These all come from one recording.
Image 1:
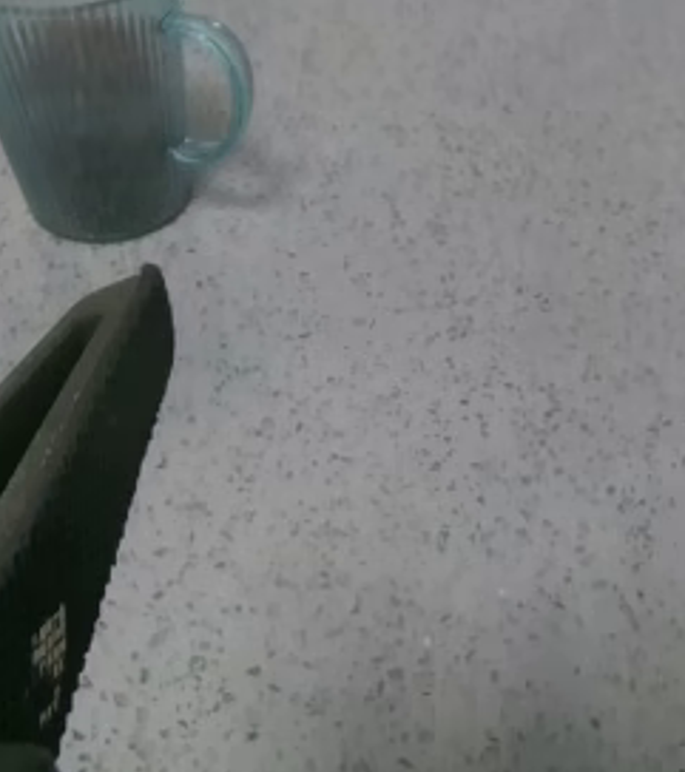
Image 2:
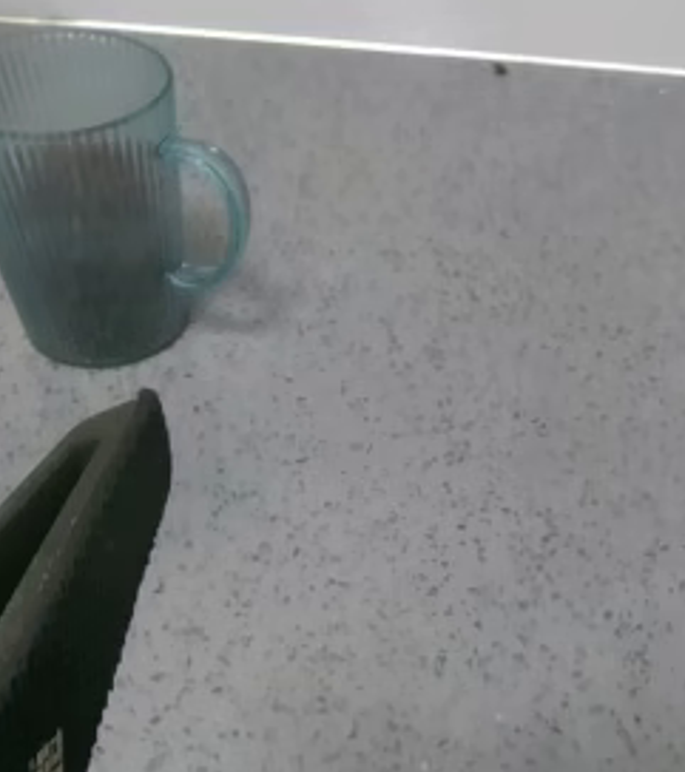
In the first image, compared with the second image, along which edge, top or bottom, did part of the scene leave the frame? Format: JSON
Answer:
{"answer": "top"}
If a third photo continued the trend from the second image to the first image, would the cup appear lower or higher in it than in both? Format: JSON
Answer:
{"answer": "higher"}
